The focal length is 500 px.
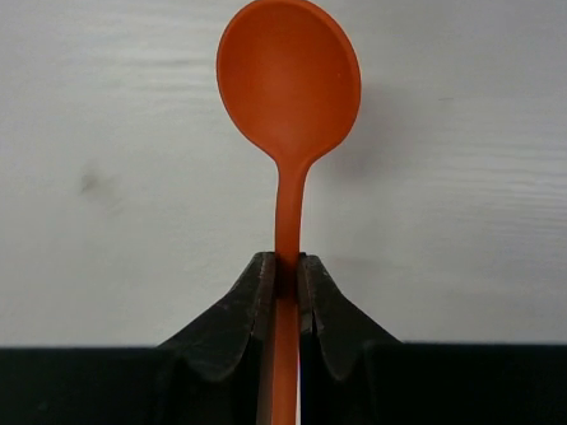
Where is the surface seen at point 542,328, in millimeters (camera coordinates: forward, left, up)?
(181, -93, -42)

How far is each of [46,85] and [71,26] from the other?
2.6 cm

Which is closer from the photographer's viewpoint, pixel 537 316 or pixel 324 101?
pixel 324 101

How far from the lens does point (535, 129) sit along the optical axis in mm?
173

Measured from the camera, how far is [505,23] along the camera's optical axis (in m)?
0.170

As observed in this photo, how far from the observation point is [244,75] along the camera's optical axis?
0.451 ft

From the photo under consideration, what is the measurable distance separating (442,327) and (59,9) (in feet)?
0.626

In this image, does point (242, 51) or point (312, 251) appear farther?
point (312, 251)

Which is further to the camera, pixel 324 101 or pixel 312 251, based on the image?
pixel 312 251

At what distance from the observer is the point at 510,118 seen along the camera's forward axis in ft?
0.570

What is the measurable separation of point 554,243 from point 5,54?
0.222m

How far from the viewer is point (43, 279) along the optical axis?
208 mm

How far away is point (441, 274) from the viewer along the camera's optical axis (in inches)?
7.24

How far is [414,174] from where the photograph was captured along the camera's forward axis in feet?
0.594

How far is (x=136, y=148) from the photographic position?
0.640 ft

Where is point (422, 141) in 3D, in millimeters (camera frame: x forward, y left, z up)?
(179, -50, 25)

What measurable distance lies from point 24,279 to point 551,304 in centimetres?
20.6

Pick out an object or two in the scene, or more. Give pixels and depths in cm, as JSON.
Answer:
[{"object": "orange spoon", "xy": [288, 76], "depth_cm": 13.6}]
